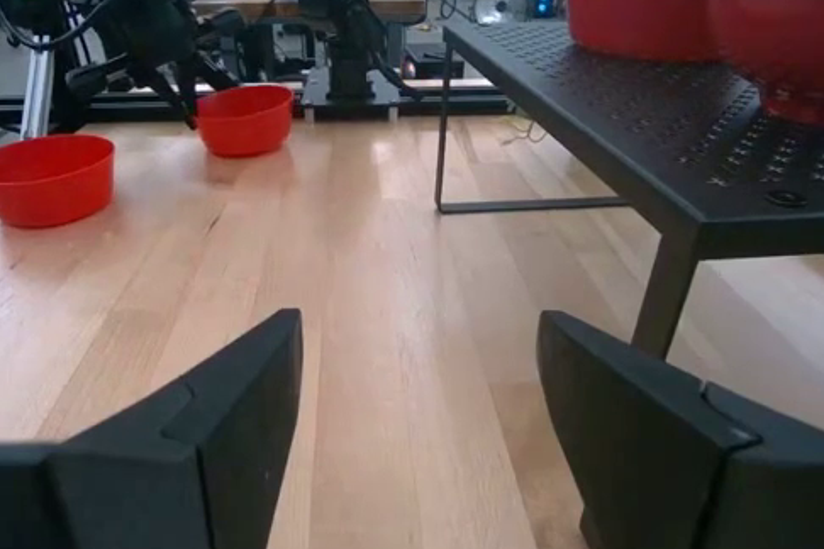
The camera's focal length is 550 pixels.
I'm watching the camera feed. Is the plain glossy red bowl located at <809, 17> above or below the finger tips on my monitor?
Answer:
above
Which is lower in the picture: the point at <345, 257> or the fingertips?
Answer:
the fingertips
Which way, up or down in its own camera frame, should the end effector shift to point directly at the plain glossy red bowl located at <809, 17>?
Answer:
up
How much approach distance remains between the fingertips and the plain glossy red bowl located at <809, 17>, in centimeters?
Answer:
10.1 cm
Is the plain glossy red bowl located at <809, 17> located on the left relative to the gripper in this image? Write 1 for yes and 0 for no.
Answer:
0
